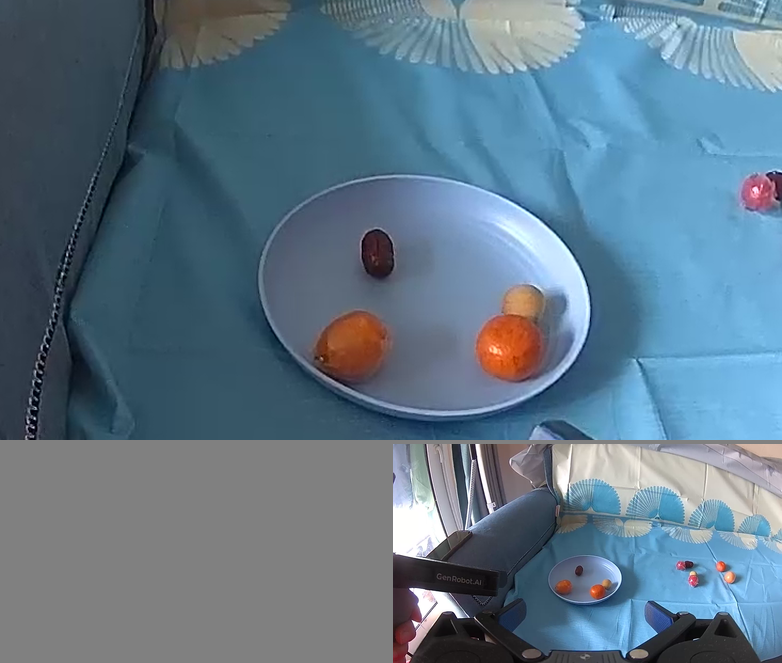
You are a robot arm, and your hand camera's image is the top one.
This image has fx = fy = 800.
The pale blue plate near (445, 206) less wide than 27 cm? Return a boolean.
True
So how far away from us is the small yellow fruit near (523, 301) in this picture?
I'd estimate 45.4 cm.
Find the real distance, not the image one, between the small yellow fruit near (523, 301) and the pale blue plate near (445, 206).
It's about 10.0 cm.
